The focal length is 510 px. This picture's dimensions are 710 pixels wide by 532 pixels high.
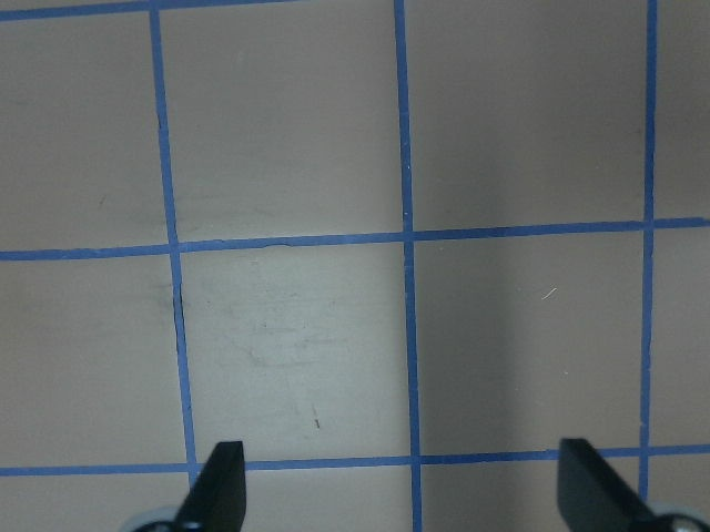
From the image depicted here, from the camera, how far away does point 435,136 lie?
0.512 meters

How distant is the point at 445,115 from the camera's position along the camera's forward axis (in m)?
0.509

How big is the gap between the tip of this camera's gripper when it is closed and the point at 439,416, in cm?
40.2

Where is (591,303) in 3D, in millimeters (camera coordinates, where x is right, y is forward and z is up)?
(238, 525, -39)

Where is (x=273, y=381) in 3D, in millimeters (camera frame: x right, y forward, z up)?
(-91, 543, -124)

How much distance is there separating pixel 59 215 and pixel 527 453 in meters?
0.549

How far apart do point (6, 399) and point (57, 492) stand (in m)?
0.117

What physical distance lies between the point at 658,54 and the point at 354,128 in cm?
30.5

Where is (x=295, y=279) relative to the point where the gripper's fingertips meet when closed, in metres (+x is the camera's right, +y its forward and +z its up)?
(-0.078, 0.370, 0.043)

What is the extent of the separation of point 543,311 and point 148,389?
1.387ft

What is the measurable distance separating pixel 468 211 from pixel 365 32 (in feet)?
0.666

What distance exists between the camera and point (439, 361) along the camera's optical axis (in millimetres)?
536

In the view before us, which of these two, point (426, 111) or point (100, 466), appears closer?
point (426, 111)

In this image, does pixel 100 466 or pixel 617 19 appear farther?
pixel 100 466

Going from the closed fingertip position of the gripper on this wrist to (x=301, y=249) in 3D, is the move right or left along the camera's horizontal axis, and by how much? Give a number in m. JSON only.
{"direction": "left", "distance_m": 0.072}

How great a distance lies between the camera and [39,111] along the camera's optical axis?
518 mm

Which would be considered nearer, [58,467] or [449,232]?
[449,232]

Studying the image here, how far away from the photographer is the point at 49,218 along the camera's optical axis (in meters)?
0.529

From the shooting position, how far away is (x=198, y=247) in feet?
1.736

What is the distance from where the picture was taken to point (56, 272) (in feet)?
1.755

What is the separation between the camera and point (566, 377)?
1.753 ft

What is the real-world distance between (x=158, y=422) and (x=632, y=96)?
0.591 meters

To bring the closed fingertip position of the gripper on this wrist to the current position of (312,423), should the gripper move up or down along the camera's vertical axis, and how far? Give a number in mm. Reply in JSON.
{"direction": "down", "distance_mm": 111}

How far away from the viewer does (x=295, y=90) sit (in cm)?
51.0

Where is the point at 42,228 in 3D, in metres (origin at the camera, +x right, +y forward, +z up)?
(-0.329, 0.530, 0.037)
